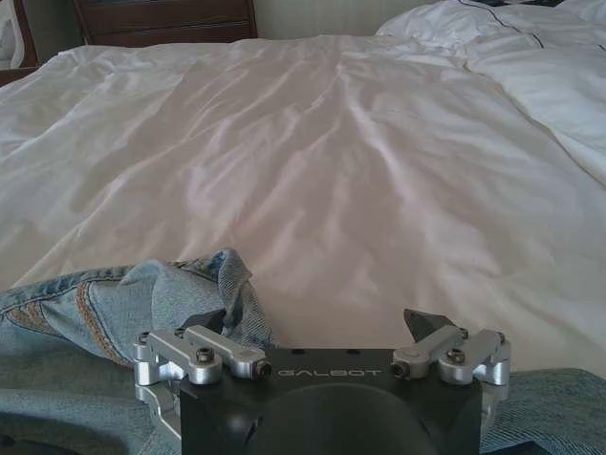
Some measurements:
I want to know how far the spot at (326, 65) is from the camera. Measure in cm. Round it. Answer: 95 cm
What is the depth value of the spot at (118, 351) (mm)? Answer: 251 mm
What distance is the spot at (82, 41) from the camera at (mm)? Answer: 2691 mm
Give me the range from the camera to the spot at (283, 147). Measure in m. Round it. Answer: 0.54 m
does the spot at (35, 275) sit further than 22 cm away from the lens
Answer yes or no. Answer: yes
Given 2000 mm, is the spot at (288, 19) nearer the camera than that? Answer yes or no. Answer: no
